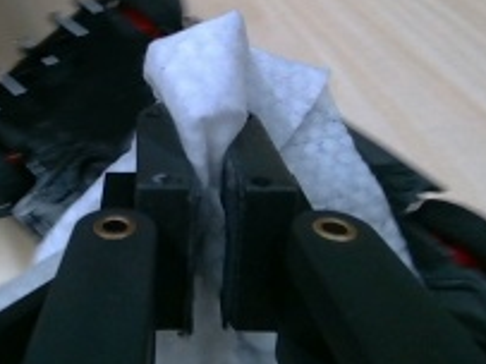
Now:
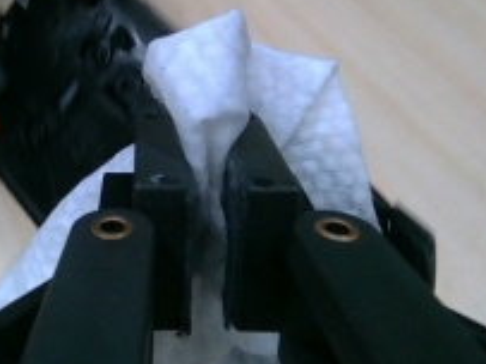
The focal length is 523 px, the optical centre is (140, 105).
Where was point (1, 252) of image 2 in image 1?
hidden
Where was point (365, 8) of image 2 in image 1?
out of view
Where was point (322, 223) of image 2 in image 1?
on the gripper
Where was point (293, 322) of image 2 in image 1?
on the gripper
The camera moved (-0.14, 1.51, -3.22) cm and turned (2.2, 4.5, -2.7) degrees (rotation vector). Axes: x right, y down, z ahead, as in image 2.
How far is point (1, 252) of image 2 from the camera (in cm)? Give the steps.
In image 1: hidden, so can't triangulate
Depth ≈ 15.9 cm
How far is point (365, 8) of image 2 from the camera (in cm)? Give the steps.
In image 1: out of view, so can't triangulate
Depth ≈ 22.6 cm
